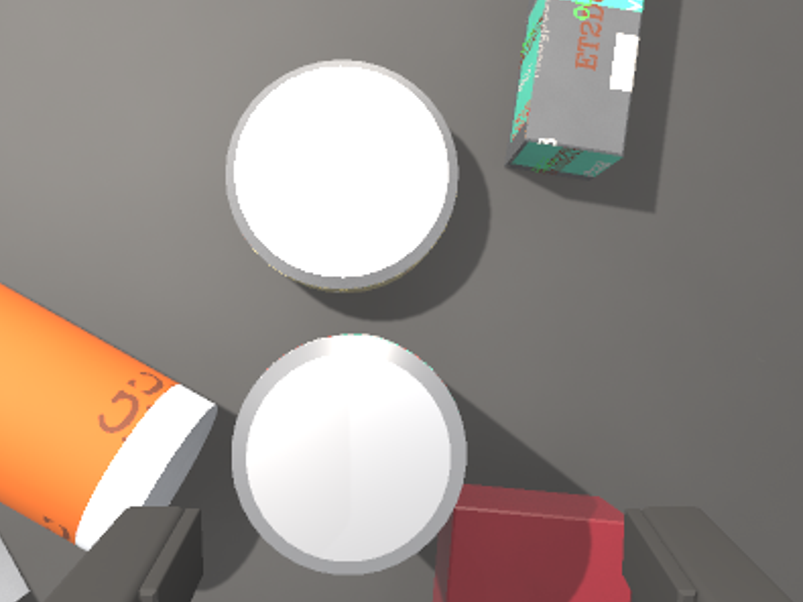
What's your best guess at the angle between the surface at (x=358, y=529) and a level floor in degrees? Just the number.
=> 0
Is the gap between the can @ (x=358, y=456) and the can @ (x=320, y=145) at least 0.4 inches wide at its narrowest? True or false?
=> true
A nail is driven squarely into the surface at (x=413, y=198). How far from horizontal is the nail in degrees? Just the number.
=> 90
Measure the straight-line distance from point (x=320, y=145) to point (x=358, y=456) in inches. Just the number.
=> 5.4
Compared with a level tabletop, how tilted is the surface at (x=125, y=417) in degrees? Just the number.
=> 36
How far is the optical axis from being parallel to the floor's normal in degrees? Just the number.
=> 3
